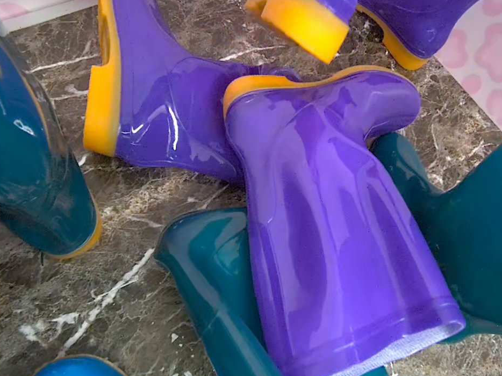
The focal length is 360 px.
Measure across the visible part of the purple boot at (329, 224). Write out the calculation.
Physical size ≈ 13.2 cm
Endpoints: (249, 240), (407, 209)
Size in pixels = √((407 − 249)² + (240 − 209)²) = 161 px
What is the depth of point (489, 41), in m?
0.604
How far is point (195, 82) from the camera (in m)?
0.379
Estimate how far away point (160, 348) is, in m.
0.333
